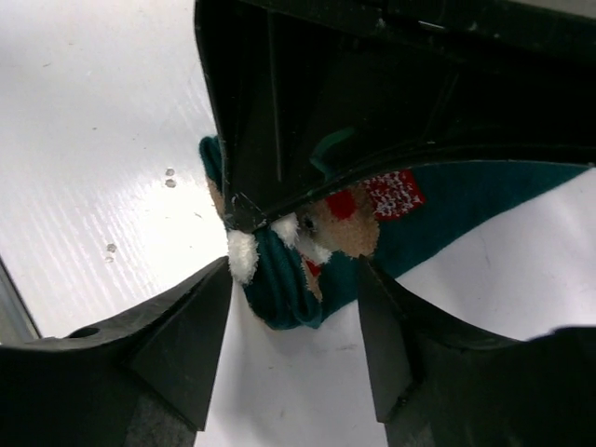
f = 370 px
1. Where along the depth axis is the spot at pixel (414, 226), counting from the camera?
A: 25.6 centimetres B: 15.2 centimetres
B: 15.2 centimetres
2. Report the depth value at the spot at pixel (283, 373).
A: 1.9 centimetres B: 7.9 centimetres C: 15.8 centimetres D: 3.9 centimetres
C: 15.8 centimetres
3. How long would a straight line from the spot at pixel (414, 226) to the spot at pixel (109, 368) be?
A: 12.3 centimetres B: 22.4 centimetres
A: 12.3 centimetres
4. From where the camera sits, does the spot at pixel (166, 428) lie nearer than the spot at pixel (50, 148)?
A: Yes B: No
A: Yes
